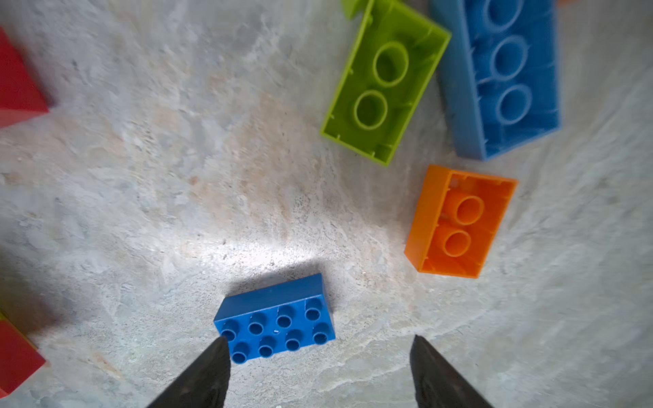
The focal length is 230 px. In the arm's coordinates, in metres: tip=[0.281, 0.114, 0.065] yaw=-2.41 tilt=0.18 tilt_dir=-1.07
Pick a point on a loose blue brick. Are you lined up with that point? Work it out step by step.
Loose blue brick: at (279, 323)
Where the gripper would land: (316, 299)
Gap right in the image ~ -0.020 m
Gap up in the image ~ -0.012 m
Image right, in the arm's axes = (cos(yaw), sin(yaw)) = (cos(-2.41), sin(-2.41)) = (-0.744, -0.668)
Image up, in the arm's axes = (-sin(yaw), cos(yaw)) = (0.668, -0.744)
Move = gap right * image right + gap up * image up = -0.020 * (-0.744, -0.668) + (-0.012) * (0.668, -0.744) = (0.007, 0.022) m
New position = tip + move = (0.281, 0.114) + (0.007, 0.022) = (0.288, 0.136) m
Length of the move = sqrt(0.007**2 + 0.022**2) = 0.023 m
Lined up (within 0.02 m)? 0.023 >= 0.02, so no
